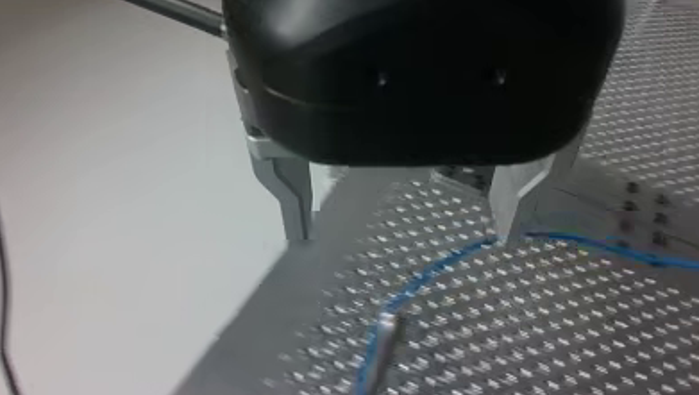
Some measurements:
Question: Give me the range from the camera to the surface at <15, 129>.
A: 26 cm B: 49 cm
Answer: B

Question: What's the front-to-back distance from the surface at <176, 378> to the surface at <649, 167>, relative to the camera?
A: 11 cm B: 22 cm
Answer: B

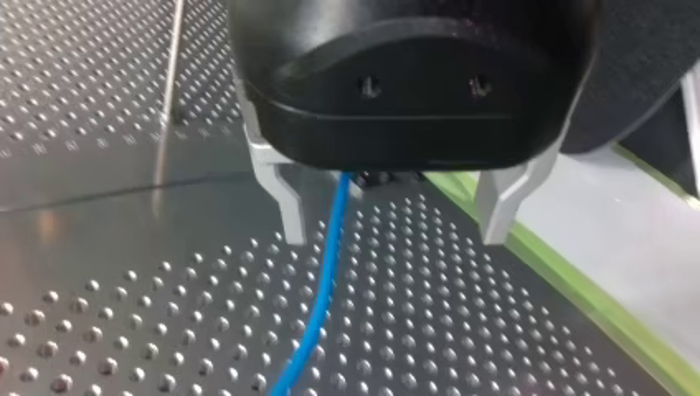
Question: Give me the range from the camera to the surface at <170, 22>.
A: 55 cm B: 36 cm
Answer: A

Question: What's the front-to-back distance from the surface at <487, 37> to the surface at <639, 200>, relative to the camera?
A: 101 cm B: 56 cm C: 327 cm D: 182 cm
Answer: B

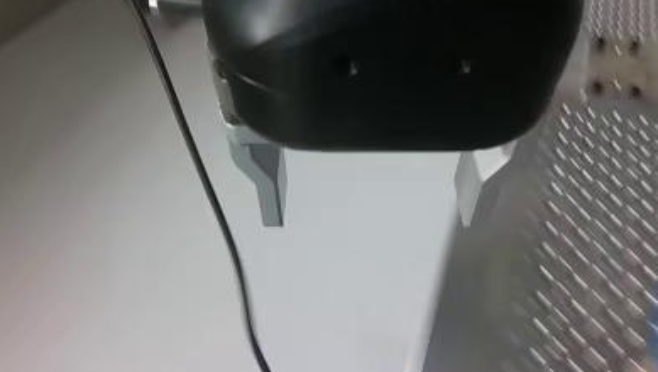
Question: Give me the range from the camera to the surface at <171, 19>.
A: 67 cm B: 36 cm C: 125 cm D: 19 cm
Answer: A

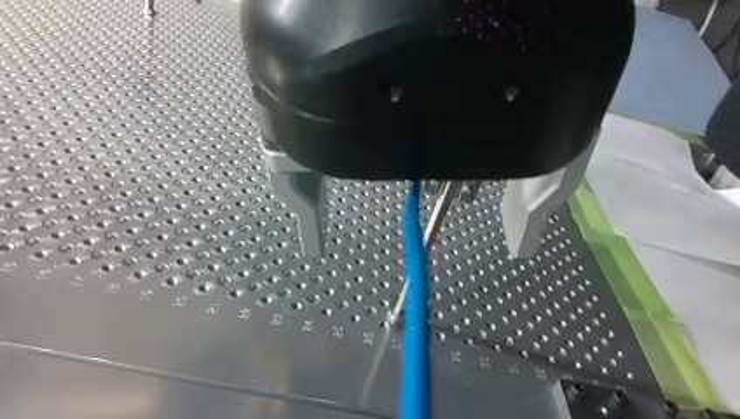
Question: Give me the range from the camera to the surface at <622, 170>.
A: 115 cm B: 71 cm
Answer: B

